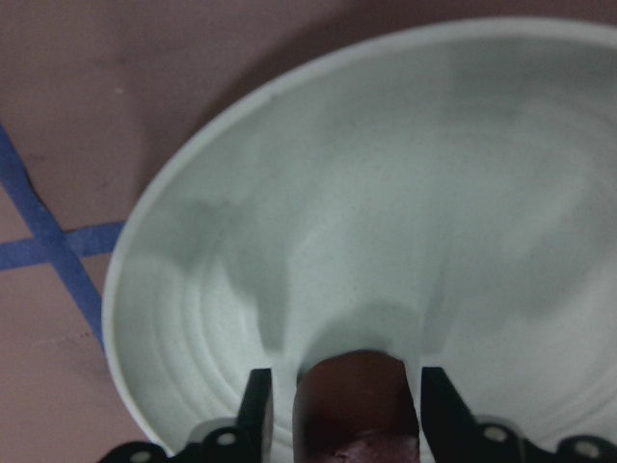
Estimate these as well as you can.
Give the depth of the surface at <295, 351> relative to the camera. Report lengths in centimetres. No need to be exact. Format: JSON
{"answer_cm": 16}
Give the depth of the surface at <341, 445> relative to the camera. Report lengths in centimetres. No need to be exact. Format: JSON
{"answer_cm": 13}
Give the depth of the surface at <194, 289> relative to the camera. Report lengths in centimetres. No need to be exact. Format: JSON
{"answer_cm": 14}
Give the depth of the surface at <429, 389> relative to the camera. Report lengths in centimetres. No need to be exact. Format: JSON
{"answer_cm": 14}
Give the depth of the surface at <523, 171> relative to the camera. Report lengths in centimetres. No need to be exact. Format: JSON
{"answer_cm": 12}
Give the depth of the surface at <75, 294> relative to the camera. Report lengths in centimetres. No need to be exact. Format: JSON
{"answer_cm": 15}
